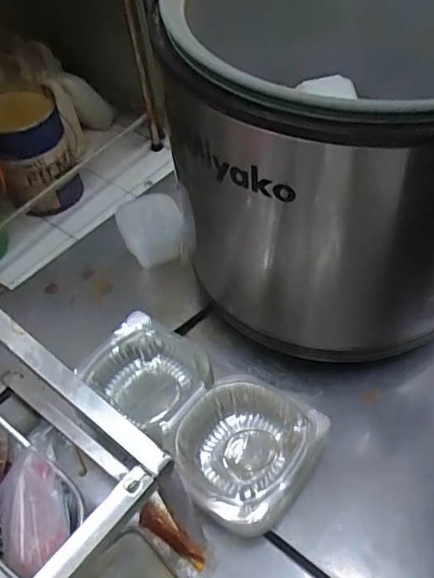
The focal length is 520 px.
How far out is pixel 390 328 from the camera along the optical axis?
0.615 m

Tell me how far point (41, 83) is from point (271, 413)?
1.671 metres

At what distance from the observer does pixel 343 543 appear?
0.478 m

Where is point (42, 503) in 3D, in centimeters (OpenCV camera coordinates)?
(-14.4, 17.9, 42.2)

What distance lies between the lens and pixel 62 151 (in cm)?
185.9

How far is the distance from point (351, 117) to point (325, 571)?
403 millimetres

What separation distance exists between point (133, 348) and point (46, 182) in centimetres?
143.2

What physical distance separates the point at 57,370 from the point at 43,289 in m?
0.379

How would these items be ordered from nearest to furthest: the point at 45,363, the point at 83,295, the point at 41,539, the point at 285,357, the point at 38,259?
the point at 45,363 < the point at 41,539 < the point at 285,357 < the point at 83,295 < the point at 38,259

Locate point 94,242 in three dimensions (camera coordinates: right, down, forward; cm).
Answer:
(-16.2, -5.7, 72.8)

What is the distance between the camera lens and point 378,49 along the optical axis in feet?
2.055

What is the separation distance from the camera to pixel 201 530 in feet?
1.574

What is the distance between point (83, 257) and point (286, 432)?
380 mm

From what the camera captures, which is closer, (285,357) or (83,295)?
(285,357)

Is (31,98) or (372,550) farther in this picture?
(31,98)

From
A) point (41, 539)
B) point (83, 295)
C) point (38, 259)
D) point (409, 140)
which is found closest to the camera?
point (409, 140)

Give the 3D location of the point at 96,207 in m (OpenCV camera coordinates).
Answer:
(-0.425, -0.278, 1.958)

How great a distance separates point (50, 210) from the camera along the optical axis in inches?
73.27

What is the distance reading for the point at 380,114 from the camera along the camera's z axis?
1.171 feet

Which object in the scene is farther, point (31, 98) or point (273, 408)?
point (31, 98)

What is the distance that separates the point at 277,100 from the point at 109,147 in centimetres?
166.5

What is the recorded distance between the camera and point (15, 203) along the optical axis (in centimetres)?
186.2

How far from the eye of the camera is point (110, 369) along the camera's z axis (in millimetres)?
576
